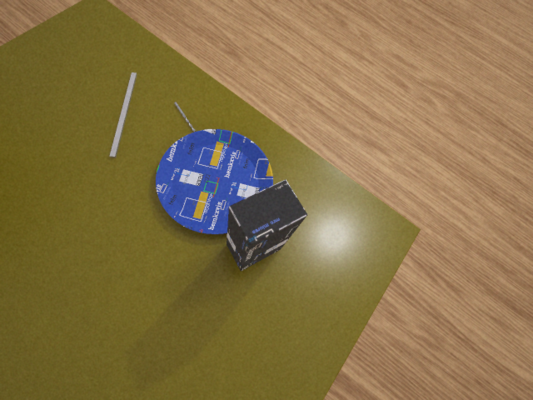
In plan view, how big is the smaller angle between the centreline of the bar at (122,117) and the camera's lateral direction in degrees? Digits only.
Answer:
88
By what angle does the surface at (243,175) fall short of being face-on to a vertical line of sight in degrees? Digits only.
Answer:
0
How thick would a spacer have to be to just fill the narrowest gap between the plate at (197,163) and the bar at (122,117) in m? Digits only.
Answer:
0.07
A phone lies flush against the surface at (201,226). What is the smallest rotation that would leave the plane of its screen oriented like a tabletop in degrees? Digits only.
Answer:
33
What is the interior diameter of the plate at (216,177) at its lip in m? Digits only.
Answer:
0.18
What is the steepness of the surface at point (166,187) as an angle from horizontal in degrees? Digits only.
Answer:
33
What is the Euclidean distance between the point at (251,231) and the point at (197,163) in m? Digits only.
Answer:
0.24
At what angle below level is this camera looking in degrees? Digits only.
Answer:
67
